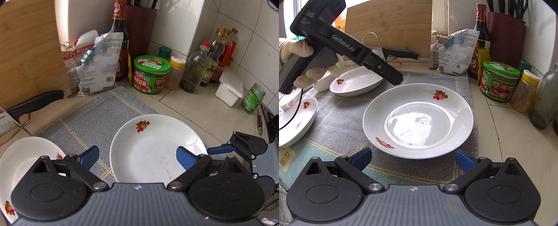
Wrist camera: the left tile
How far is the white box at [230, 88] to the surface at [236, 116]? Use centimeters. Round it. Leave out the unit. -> 11
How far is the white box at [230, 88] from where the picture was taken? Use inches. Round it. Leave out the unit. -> 14
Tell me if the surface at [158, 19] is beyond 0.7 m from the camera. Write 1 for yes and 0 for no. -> 0
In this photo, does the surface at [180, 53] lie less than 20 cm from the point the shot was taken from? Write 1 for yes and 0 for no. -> 0
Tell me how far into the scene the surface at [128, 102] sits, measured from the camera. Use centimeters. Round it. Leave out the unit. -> 33
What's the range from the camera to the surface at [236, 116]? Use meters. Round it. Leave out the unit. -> 0.38
